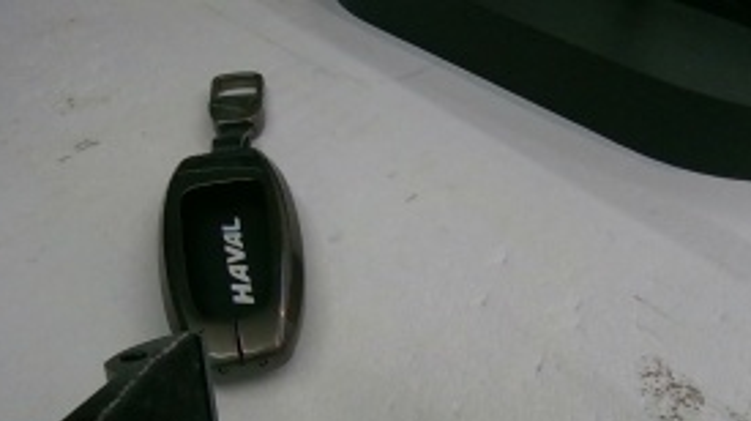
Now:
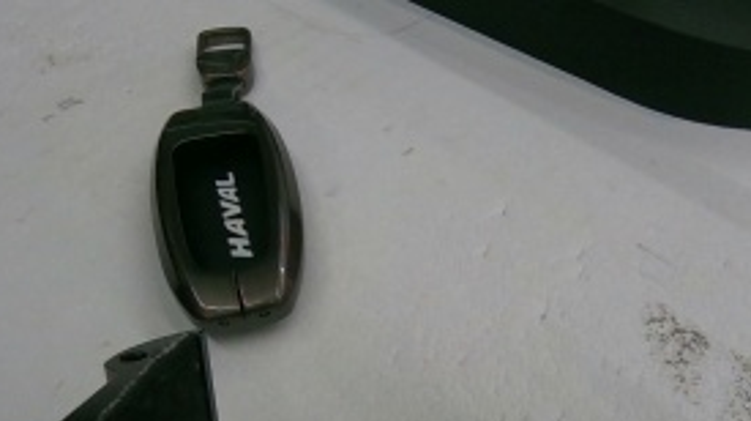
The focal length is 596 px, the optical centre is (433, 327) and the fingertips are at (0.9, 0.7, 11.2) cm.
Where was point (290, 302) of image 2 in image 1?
[289, 350]
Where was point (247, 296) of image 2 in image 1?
[246, 343]
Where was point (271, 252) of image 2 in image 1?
[272, 300]
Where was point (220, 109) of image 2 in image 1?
[230, 155]
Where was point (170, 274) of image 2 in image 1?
[172, 318]
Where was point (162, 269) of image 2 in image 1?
[165, 312]
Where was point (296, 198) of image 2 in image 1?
[299, 243]
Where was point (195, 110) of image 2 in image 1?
[205, 156]
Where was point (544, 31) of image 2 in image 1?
[548, 80]
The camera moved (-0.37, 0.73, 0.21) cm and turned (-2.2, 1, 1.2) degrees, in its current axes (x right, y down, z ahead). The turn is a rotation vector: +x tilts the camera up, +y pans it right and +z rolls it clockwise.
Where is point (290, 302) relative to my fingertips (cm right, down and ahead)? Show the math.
Match in image 1: (289, 350)
Lens distortion: small
Corrected for the turn = (289, 350) rotated by (2.2, -1, -1.2) degrees = (278, 330)
Disparity in y = 330 − 302 = 28 px
Pixels from centre = 330 − 327 = 3 px
Depth = (focal length × move down − pixels from centre × move ahead) ÷ disparity = (596 × 0.73 − 3 × 0.21) ÷ 28 = (435.08 − 0.63) ÷ 28 = 434.45 ÷ 28 = 15.5 cm
Right of the camera = (x − centre x) × depth ÷ focal length = (290 − 433) × 15.5 ÷ 596 = -3.7 cm
Down from the camera = (y − centre y) × depth ÷ focal length = (302 − 327) × 15.5 ÷ 596 = -0.7 cm
From the fingertips = (right, down, depth) − fingertips = (-3.7, -0.7, 15.5) − (0.9, 0.7, 11.2) = (-4.6, -1.4, 4.3) cm
Is that point where the fingertips would close? no
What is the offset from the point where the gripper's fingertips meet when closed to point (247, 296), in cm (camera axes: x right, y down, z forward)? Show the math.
Match in image 1: (246, 343)
Lens distortion: small
Corrected for the turn = (246, 343) rotated by (2.2, -1, -1.2) degrees = (235, 324)
Disparity in y = 324 − 296 = 28 px
Pixels from centre = 324 − 327 = -3 px
Depth = (focal length × move down − pixels from centre × move ahead) ÷ disparity = (596 × 0.73 − (-3) × 0.21) ÷ 28 = (435.08 − (-0.63)) ÷ 28 = 435.71 ÷ 28 = 15.6 cm
Right of the camera = (x − centre x) × depth ÷ focal length = (247 − 433) × 15.6 ÷ 596 = -4.9 cm
Down from the camera = (y − centre y) × depth ÷ focal length = (296 − 327) × 15.6 ÷ 596 = -0.8 cm
From the fingertips = (right, down, depth) − fingertips = (-4.9, -0.8, 15.6) − (0.9, 0.7, 11.2) = (-5.8, -1.5, 4.4) cm
Is that point where the fingertips would close? no
